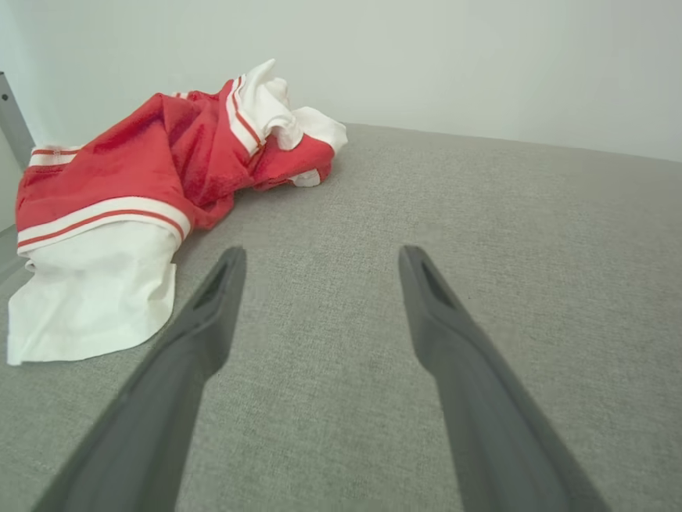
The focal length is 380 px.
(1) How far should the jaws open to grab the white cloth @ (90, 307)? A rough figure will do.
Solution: about 0.11 m
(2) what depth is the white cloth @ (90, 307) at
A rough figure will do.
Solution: about 0.25 m
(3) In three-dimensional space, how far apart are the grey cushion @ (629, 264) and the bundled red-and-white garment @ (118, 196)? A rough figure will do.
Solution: about 0.36 m
